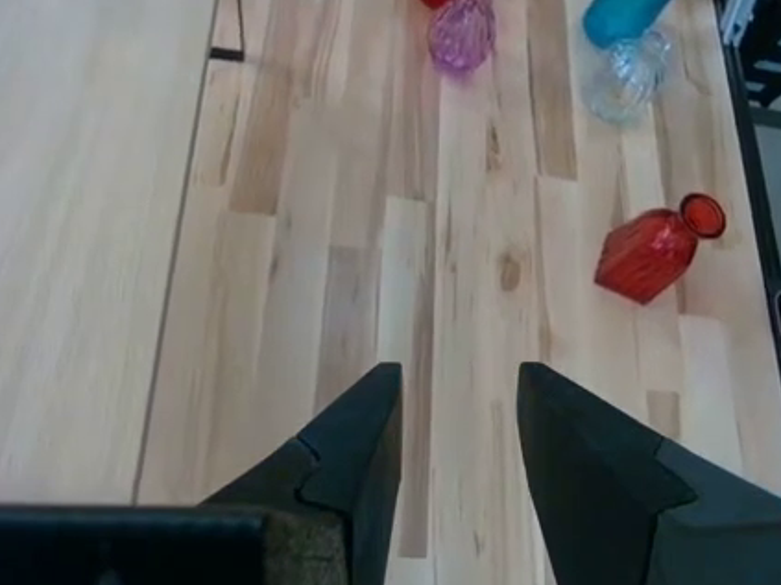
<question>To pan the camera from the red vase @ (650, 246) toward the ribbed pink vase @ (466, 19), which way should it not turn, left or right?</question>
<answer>Right</answer>
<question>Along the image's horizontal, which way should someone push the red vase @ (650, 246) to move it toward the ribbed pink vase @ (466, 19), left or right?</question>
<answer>Left</answer>
